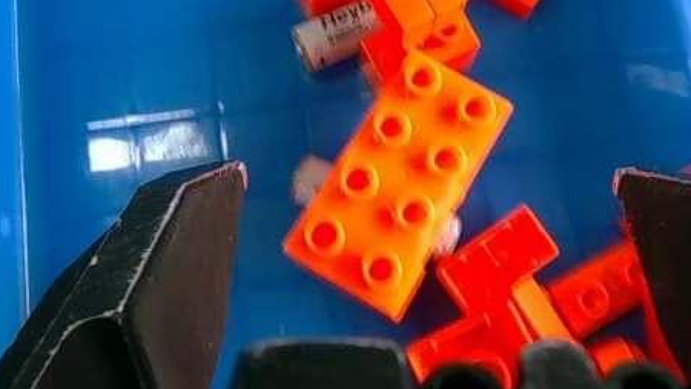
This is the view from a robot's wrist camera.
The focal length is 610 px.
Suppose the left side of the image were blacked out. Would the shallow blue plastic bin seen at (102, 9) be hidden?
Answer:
yes
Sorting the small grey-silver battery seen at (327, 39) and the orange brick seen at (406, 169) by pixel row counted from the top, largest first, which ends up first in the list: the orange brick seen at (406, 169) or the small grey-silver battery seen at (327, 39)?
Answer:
the orange brick
